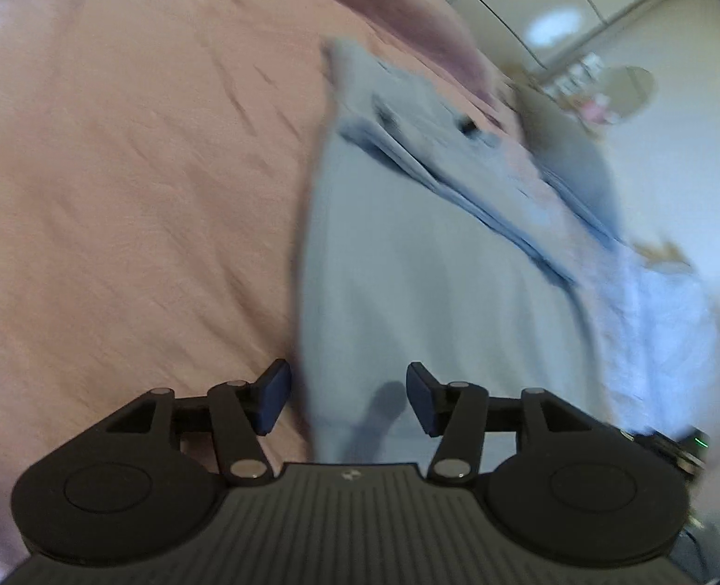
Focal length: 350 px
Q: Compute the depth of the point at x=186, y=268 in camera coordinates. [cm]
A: 15.2 cm.
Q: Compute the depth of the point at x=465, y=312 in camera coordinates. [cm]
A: 23.5 cm.
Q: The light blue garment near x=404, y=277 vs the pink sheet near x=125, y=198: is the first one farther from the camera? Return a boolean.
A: True
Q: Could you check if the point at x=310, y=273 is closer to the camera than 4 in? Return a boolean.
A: False
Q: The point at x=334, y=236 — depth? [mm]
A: 201 mm.
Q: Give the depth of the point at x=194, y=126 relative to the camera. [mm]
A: 187 mm.
